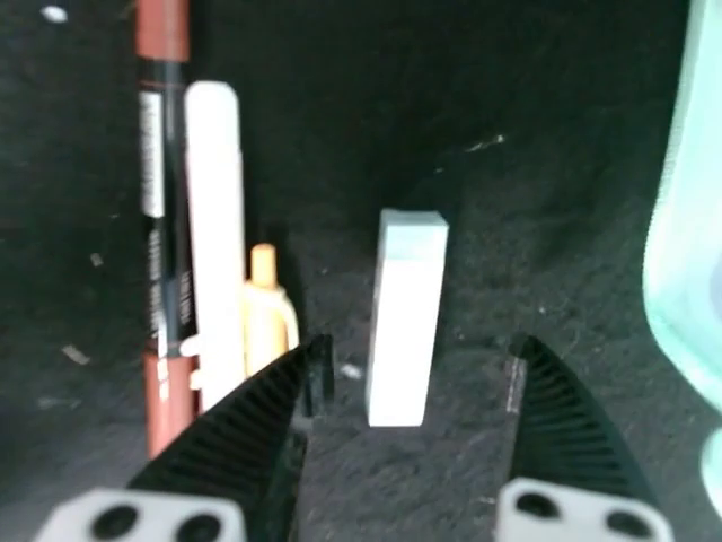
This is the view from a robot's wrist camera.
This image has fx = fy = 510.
Can you estimate how long the white rectangular eraser block is? In cm, please. No need to be exact. Number only. Answer: 7
How distant is the white pen near (x=212, y=213) from the yellow pen near (x=263, y=305)? In cm, please. No need to be exact. Number only. Answer: 3
Estimate, in the real 3D scene, the distance from the white rectangular eraser block near (x=404, y=316) to the red-brown pen near (x=158, y=169). In cm, please. No need to be exact. Number only. Answer: 8
For a two-finger grasp, how wide is the white rectangular eraser block? In cm, please. No need to be exact. Number only. Answer: 2
